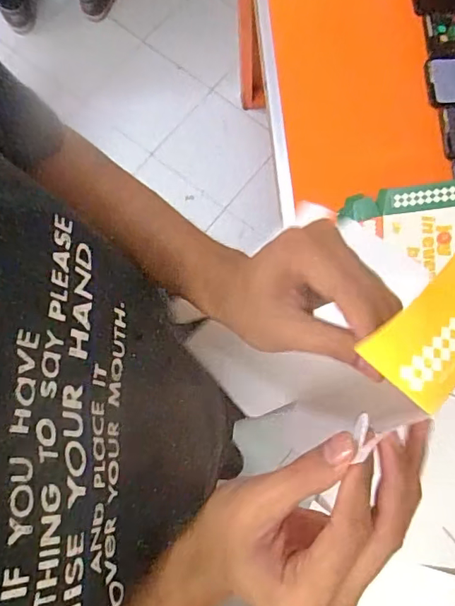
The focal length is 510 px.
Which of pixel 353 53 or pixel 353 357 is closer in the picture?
pixel 353 357

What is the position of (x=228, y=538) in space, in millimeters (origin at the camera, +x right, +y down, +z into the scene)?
(1, 117, 256)

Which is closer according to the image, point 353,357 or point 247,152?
point 353,357

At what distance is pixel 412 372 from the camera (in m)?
0.236

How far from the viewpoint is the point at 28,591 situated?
217 millimetres

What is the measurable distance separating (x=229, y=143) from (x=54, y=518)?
1679 millimetres

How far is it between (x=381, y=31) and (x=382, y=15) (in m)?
0.033

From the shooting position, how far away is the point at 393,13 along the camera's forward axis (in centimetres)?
111.9

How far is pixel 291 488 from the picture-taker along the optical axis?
0.781 ft

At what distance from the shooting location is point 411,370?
9.30 inches

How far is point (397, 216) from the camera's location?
0.616 m

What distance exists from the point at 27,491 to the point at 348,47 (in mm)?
1282

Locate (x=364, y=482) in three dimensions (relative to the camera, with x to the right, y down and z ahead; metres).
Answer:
(0.063, 0.082, 0.230)

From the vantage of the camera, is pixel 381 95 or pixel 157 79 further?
pixel 157 79

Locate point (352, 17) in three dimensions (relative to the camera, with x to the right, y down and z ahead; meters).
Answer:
(0.291, -0.660, 1.166)

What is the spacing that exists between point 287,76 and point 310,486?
1.312m

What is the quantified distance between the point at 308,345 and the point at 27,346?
13.9 cm

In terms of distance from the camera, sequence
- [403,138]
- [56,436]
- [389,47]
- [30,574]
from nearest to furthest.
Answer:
1. [30,574]
2. [56,436]
3. [389,47]
4. [403,138]

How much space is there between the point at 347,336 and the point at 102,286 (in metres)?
0.140

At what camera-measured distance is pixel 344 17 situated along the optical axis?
1177 millimetres

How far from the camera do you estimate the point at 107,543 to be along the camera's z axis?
0.280 meters

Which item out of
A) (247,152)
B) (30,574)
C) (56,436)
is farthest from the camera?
(247,152)

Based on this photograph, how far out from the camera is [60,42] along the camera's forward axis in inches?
74.14
